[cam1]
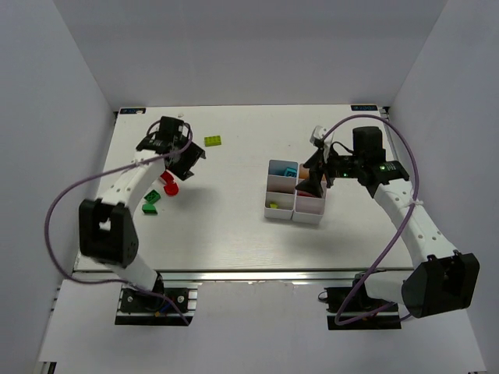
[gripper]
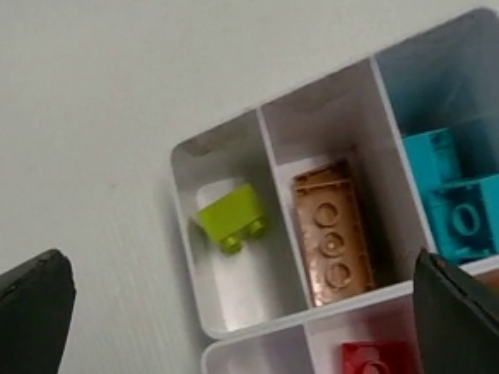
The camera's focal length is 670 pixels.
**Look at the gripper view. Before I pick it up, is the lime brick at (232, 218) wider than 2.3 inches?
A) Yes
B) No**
B

